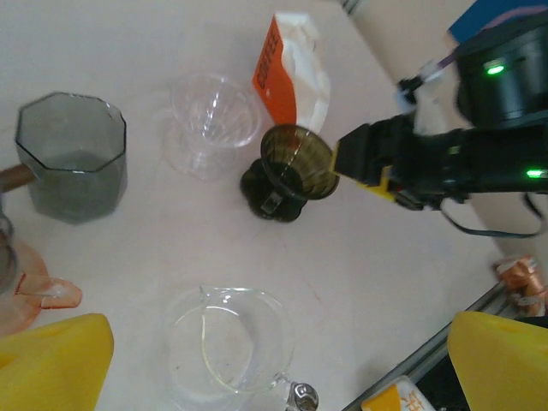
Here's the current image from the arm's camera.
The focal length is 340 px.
Tell me how far into the scene the surface at (484, 265) sits, measured from the camera.
a. 1292 millimeters b. 596 millimeters
Answer:
b. 596 millimeters
which of the surface at (141, 362) and the surface at (494, 79) does the camera see from farther away
a. the surface at (141, 362) b. the surface at (494, 79)
Answer:
a. the surface at (141, 362)
How far is the surface at (132, 363) from where the picture was taken?
a. 536 millimeters b. 304 millimeters
Answer:
b. 304 millimeters
